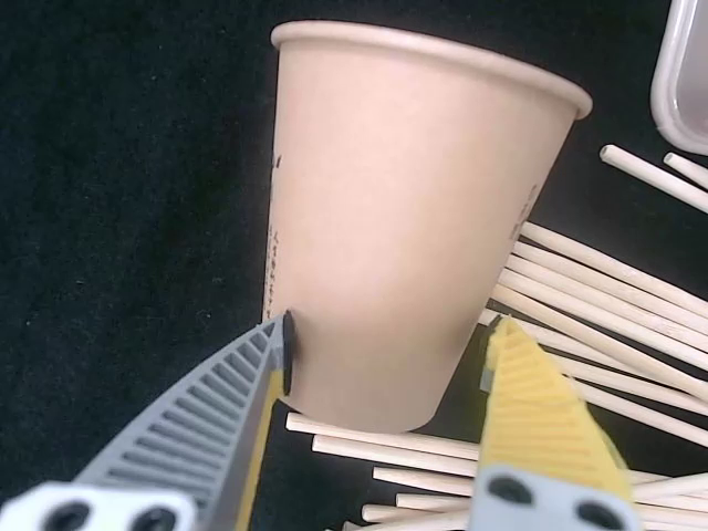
Could you estimate how far pixel (x=297, y=63) is from the camera?
=> 10.8 centimeters.
What's the distance from my viewpoint to pixel (x=289, y=417)?
=> 17.1 centimeters.
From the camera, how far is pixel (x=628, y=65)?
=> 16.3 centimeters.
How far is pixel (x=236, y=74) beyond pixel (x=344, y=392) as seen from the camera?
=> 2.8 centimeters.
What's the range from the camera to pixel (x=180, y=245)?
=> 16.1 centimeters.
Give me the depth of pixel (x=664, y=253).
=> 17.2 centimeters.
